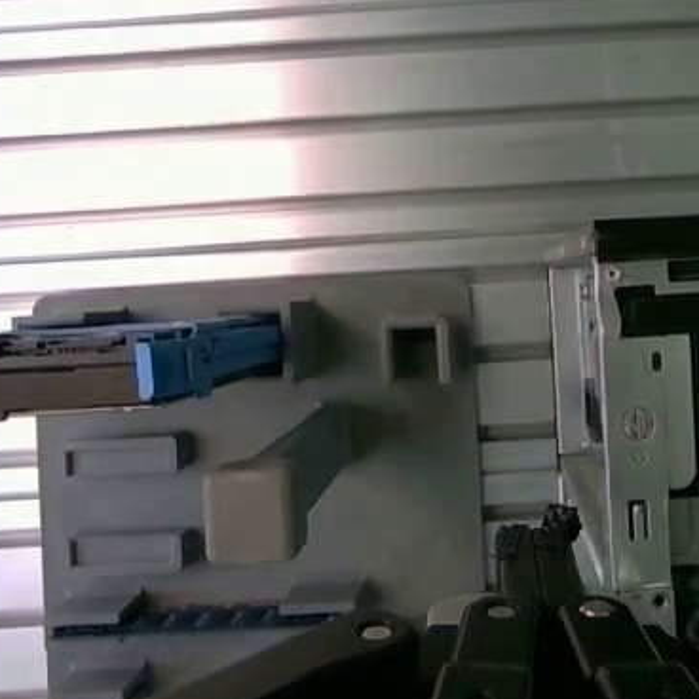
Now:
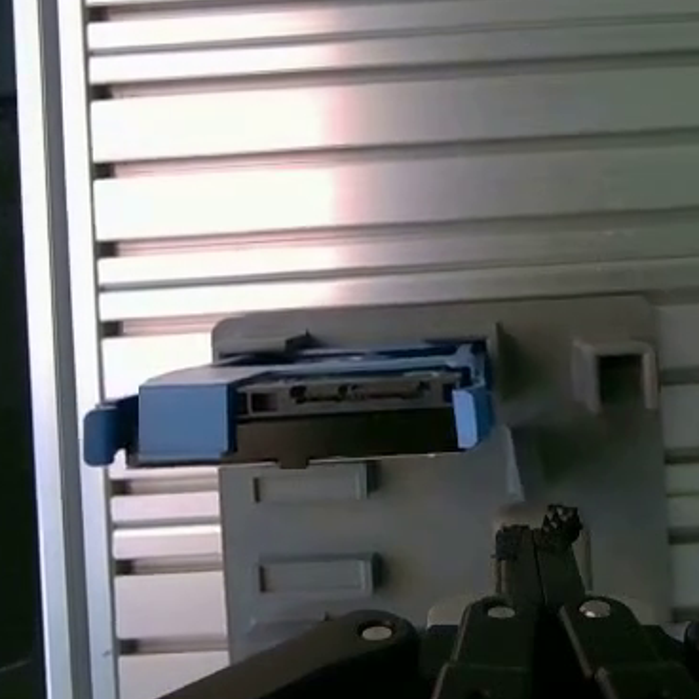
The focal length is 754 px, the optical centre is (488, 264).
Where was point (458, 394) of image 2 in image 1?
[139, 346]
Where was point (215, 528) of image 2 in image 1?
[35, 503]
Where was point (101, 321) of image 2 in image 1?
out of view
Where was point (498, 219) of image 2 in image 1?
[317, 198]
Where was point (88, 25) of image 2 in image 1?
out of view
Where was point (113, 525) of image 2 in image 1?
out of view
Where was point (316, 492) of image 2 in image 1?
[129, 466]
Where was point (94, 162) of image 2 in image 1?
out of view
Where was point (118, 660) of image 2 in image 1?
out of view
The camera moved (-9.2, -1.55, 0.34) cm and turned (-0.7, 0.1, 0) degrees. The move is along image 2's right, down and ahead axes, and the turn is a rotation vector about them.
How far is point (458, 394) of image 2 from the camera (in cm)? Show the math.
In image 1: (139, 346)
Lens distortion: small
With the camera's turn undone = (139, 346) rotated by (0.7, -0.1, 0) degrees = (138, 337)
Parallax in x = 138 − 458 = -320 px
Pixels from centre = 138 − 488 = -350 px
Depth = (focal length × move right − pixels from centre × move ahead) / parallax = (754 × (-9.2) − (-350) × 0.34) / (-320) = (-6936.8 − (-119)) / (-320) = -6817.8 / (-320) = 21.3 cm
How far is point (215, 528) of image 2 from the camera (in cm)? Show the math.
In image 1: (35, 503)
Lens distortion: small
With the camera's turn undone = (35, 503) rotated by (0.7, -0.1, 0) degrees = (35, 493)
Parallax in x = 35 − 215 = -180 px
Pixels from centre = 35 − 488 = -453 px
Depth = (focal length × move right − pixels from centre × move ahead) / parallax = (754 × (-9.2) − (-453) × 0.34) / (-180) = (-6936.8 − (-154.02)) / (-180) = -6782.78 / (-180) = 37.7 cm
